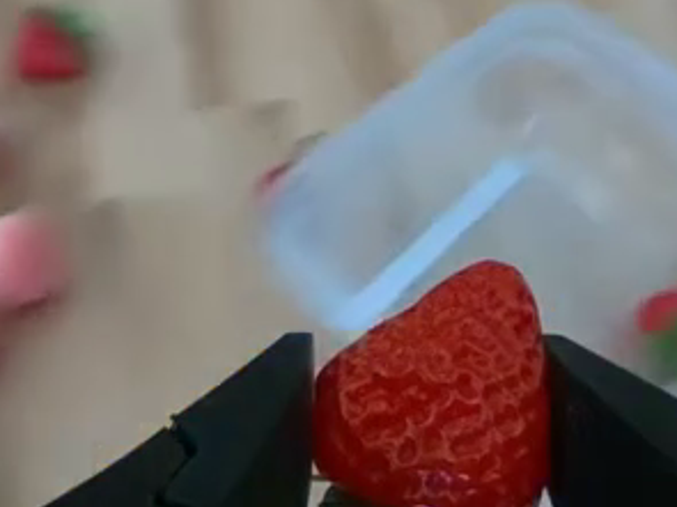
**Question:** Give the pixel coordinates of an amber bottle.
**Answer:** I'd need a view that shows the amber bottle, and this one doesn't.

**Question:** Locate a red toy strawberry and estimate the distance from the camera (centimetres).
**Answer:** [434, 402], 9.0 centimeters

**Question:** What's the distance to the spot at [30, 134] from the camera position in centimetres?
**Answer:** I'd estimate 32.1 centimeters.

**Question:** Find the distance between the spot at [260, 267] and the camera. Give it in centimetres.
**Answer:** The depth is 30.2 centimeters.

